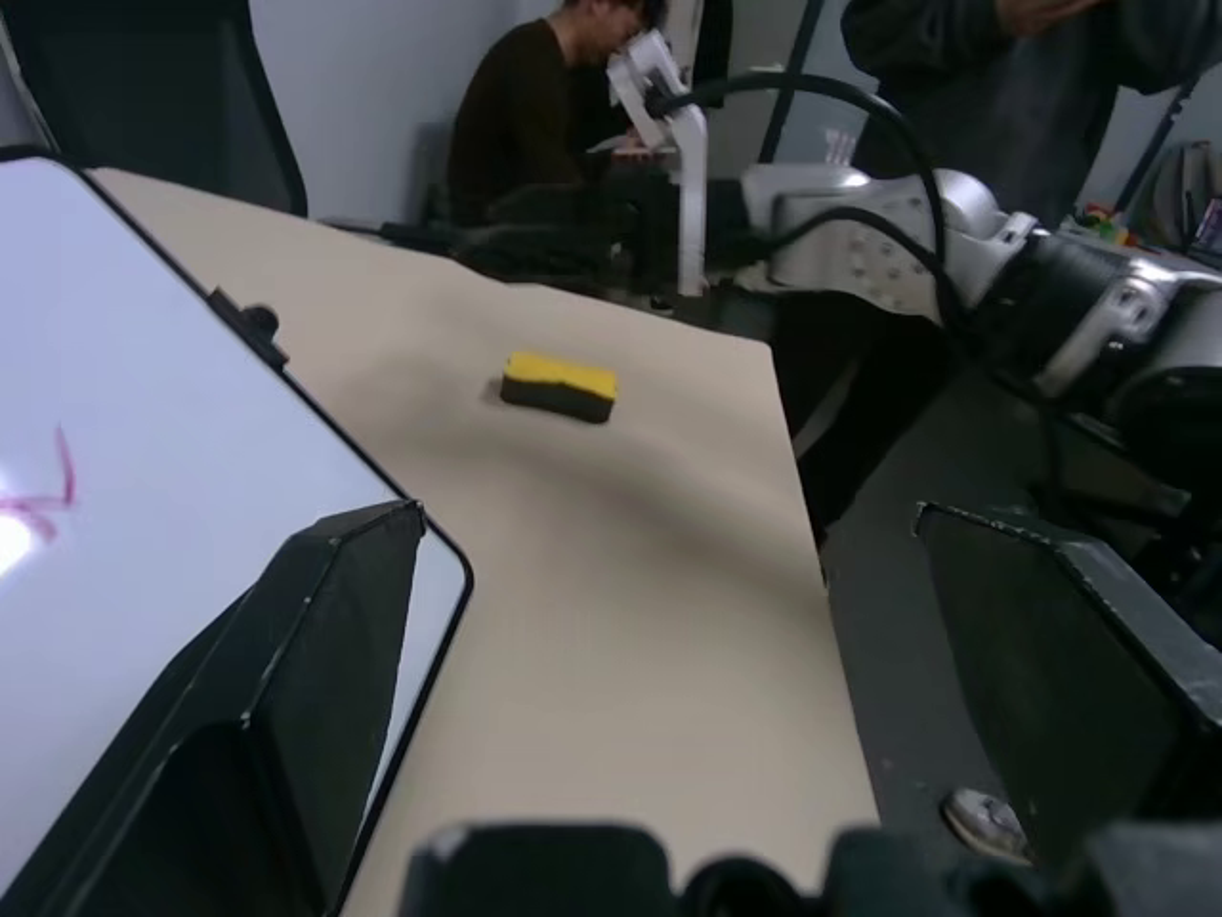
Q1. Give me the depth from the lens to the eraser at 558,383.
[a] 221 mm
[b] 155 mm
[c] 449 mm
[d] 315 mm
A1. c

